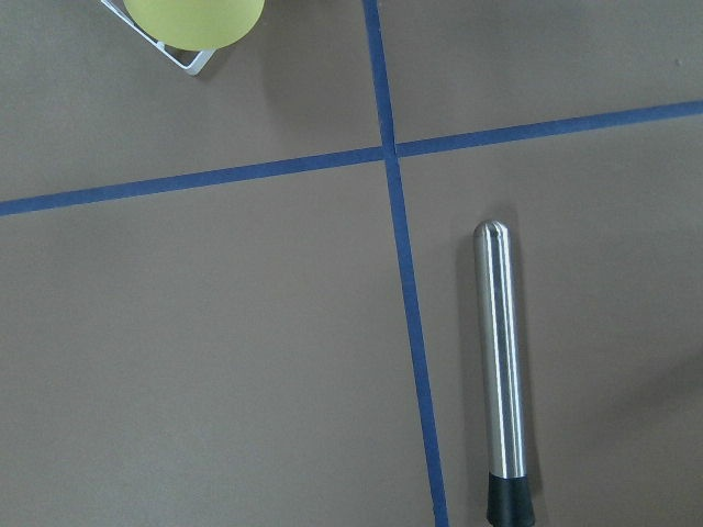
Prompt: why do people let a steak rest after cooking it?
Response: resting helps the meat hold onto its juices when you cut it.

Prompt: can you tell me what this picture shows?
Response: a shiny metal rod with a black end lies on a grey-brown surface crossed by blue lines, with part of a yellow-green round object and a white frame at the top.

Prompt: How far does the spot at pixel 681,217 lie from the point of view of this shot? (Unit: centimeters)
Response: 35.7 centimetres.

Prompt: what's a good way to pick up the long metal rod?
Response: grip it firmly around the middle of the shaft, since the smooth metal could slip or roll.

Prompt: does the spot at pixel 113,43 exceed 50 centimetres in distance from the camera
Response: No.

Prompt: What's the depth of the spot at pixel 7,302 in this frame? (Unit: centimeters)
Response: 36.5 centimetres.

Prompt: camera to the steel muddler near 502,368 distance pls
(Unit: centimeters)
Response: 34.8 centimetres.

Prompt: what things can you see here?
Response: a metal rod with a black end, a yellow-green round thing, a white frame, blue lines

